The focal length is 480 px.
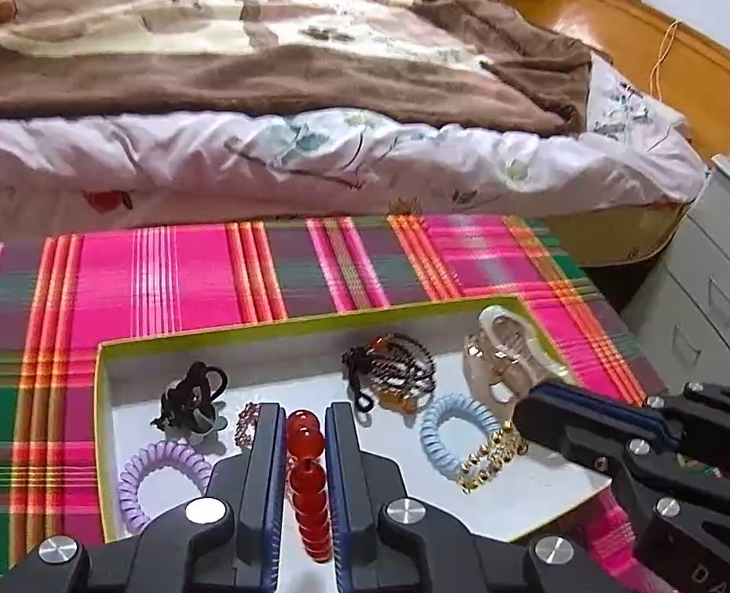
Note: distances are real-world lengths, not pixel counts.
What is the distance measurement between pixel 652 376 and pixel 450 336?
209mm

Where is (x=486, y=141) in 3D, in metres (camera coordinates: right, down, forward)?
(0.208, -0.258, 0.767)

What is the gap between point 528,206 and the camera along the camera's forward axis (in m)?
0.797

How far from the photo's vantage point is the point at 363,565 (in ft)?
0.233

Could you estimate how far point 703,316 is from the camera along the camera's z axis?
92.4cm

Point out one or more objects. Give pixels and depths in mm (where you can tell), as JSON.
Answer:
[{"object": "gold chain bracelet", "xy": [487, 456]}, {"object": "black tie", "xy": [189, 398]}, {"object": "purple coil tie", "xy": [158, 472]}, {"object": "brown blanket", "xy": [197, 56], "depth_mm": 738}, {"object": "dark bead bracelet", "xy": [393, 366]}, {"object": "red bead bracelet", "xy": [308, 484]}]

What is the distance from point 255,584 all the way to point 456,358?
0.268 m

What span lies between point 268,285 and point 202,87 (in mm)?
477

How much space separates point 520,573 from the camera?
6.9 centimetres

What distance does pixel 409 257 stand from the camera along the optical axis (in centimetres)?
39.5

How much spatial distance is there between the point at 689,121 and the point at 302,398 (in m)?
1.523

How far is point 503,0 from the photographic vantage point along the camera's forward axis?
1.878 m

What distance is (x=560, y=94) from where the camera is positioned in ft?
3.477

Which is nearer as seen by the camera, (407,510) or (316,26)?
(407,510)

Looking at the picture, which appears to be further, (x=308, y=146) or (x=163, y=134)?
(x=308, y=146)

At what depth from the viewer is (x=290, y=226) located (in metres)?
0.385

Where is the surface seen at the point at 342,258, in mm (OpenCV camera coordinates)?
(-17, -29, 373)

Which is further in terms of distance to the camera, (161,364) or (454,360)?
(454,360)
